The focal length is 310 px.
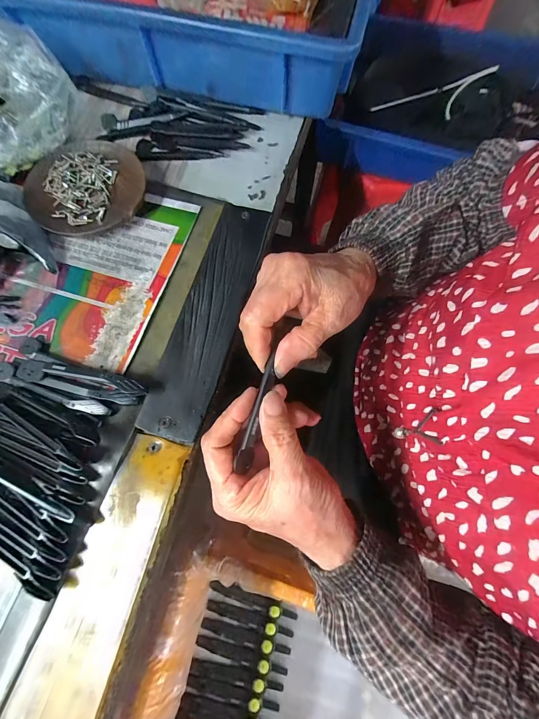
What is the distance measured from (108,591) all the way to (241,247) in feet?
0.95

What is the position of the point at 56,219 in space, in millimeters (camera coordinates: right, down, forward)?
(-207, -136, 299)

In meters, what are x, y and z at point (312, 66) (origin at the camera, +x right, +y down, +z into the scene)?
(0.042, -0.286, 0.300)

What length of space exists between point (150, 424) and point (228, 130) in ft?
1.07

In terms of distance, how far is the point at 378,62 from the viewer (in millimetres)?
483

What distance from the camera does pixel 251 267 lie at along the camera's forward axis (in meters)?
0.29

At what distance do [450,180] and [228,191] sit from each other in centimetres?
21.9

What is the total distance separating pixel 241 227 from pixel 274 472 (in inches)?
9.03

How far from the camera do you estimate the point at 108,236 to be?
30.4 cm

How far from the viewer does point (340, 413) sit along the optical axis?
424 millimetres

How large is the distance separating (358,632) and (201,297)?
0.27 m

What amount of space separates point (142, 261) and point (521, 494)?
0.34 metres

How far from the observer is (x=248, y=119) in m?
0.36

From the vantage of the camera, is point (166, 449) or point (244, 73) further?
point (244, 73)

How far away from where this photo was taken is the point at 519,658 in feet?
0.70

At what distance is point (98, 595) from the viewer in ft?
0.68

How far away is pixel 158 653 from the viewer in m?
0.31

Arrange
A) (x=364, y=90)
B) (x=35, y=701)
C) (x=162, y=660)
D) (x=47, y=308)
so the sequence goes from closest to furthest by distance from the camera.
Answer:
1. (x=35, y=701)
2. (x=47, y=308)
3. (x=162, y=660)
4. (x=364, y=90)

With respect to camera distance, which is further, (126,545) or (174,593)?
(174,593)

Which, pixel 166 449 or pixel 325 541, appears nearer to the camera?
pixel 325 541

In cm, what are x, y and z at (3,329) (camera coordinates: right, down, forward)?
(-23.4, -2.6, 27.0)

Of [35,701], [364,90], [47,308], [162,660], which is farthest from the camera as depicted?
[364,90]

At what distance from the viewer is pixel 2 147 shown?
299 mm
